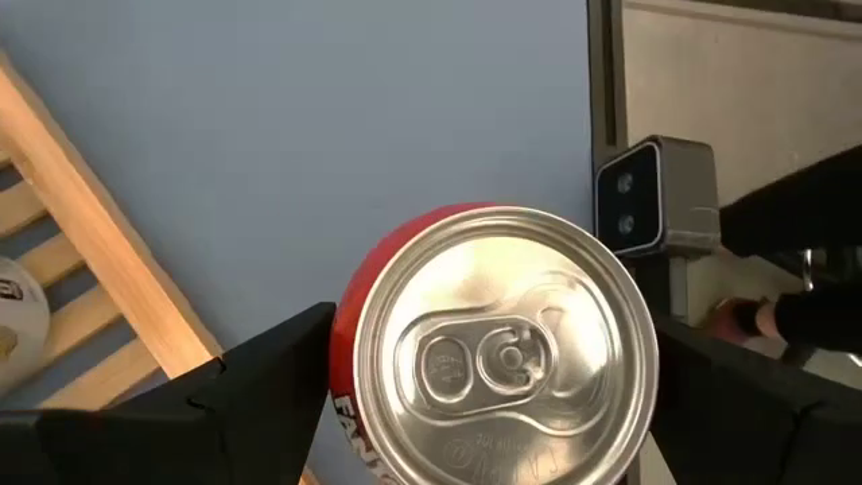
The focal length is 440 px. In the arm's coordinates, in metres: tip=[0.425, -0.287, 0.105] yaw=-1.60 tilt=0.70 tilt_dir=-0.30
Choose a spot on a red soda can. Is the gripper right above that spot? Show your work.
Red soda can: pixel (499, 357)
Going straight down, the gripper lands at: (474, 323)
Gap right in the image: about -0.004 m
Gap up in the image: about -0.010 m
Image right, in the arm's axes = (cos(yaw), sin(yaw)) = (cos(-1.60), sin(-1.60)) = (-0.029, -1.000)
Image up, in the arm's axes = (-sin(yaw), cos(yaw)) = (1.000, -0.029)
Move = gap right * image right + gap up * image up = -0.004 * (-0.029, -1.000) + (-0.010) * (1.000, -0.029) = (-0.010, 0.004) m
New position = tip + move = (0.425, -0.287) + (-0.010, 0.004) = (0.415, -0.283) m
Length of the move = sqrt((-0.010)^2 + 0.004^2) = 0.011 m
Lined up (within 0.02 m)? 0.011 < 0.02, so yes
